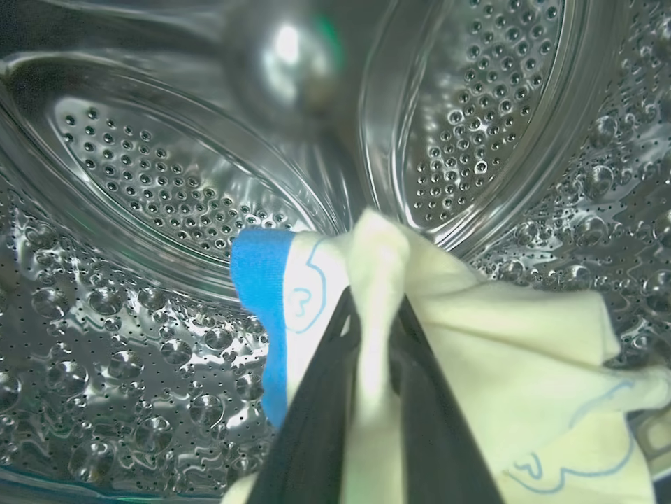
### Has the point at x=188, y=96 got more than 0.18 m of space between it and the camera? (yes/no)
Yes.

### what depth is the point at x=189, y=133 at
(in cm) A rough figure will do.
Around 31 cm.

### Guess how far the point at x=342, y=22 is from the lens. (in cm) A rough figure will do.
Somewhere near 25 cm.

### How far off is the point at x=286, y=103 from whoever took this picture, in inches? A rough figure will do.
It's roughly 11 in from the lens.

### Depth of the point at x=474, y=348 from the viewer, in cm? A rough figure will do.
11 cm, roughly.

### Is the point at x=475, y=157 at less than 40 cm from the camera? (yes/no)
Yes.

